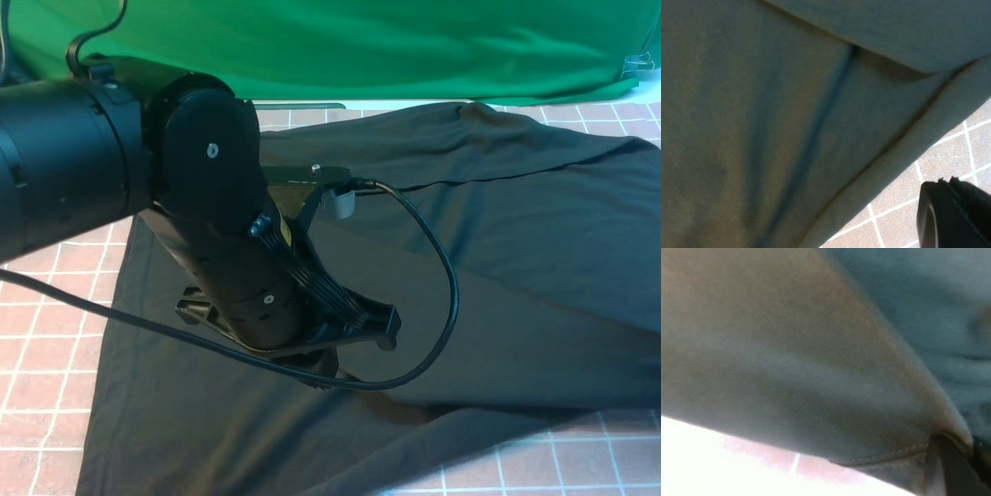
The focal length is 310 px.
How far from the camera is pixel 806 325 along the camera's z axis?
0.438 feet

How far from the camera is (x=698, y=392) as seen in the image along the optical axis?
14.2 cm

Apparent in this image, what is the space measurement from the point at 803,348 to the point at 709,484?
9.9 centimetres

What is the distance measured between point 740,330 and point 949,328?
92 millimetres

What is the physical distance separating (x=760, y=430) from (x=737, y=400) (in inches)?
0.71

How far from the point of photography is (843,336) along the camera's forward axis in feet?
0.442

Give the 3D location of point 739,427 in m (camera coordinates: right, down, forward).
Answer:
(-0.041, 0.026, 0.147)

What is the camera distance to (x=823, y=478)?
0.173 meters

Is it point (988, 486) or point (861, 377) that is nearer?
point (988, 486)

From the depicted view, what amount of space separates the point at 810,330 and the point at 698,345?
49mm

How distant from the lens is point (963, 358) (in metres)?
0.142

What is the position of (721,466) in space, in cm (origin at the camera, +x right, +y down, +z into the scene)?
(-5.6, 5.1, 16.9)

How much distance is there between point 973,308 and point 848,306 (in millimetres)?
56

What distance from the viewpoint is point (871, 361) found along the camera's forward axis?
136 millimetres

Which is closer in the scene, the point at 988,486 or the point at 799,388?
the point at 988,486

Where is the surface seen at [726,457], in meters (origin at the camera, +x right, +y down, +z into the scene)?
(-0.053, 0.045, 0.167)

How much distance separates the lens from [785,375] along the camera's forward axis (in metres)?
0.138

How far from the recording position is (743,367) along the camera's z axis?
0.138 metres

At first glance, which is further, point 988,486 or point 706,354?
point 706,354

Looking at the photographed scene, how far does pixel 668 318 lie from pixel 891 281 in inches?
3.78

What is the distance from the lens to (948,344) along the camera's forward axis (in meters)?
0.141
